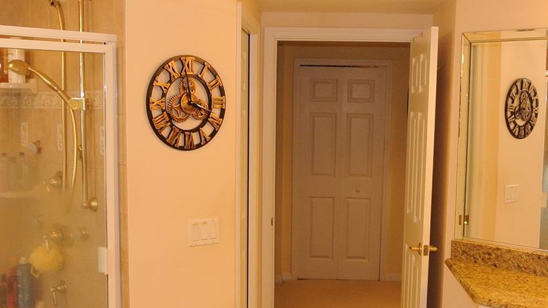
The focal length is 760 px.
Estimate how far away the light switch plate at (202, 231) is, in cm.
333.9
